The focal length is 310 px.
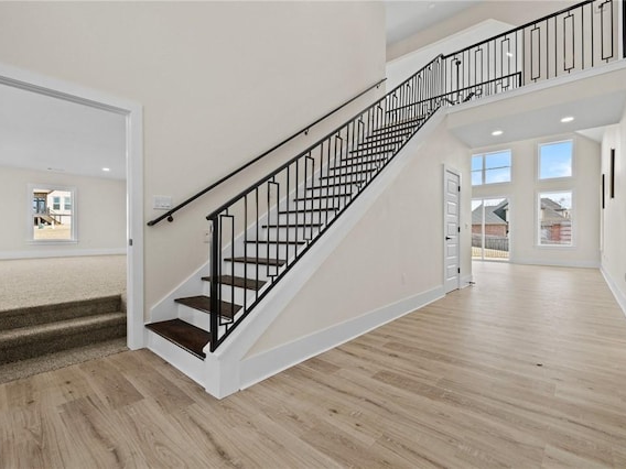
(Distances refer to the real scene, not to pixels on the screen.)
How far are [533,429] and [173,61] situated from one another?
12.7 ft

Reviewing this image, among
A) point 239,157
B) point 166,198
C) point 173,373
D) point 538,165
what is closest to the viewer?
point 173,373

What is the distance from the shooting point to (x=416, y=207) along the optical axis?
4048 mm

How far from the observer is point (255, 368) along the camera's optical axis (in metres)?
2.16

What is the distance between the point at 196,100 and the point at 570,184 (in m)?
10.1

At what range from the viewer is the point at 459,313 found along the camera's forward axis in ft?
12.7

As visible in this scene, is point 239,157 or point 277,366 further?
point 239,157

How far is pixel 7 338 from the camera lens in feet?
7.74

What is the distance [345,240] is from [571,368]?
1991mm

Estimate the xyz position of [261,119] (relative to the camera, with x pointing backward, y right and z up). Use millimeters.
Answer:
(-3730, -624, 1402)

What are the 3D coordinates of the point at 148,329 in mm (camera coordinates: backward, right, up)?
(-2688, -1447, -836)

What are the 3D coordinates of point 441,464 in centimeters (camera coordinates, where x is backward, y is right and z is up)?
(-140, 58, -105)

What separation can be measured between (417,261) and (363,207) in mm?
1482

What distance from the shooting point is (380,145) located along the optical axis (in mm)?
4664

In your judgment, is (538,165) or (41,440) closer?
(41,440)

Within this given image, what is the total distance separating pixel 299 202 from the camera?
13.6ft

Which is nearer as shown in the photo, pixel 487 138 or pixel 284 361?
pixel 284 361

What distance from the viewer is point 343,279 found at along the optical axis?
290cm

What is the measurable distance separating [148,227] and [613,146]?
23.8ft

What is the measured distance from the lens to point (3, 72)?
205 cm

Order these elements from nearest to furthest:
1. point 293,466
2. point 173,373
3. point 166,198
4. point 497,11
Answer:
point 293,466 < point 173,373 < point 166,198 < point 497,11

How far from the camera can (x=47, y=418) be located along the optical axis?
1.72m

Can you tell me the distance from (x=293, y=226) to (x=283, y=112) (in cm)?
158
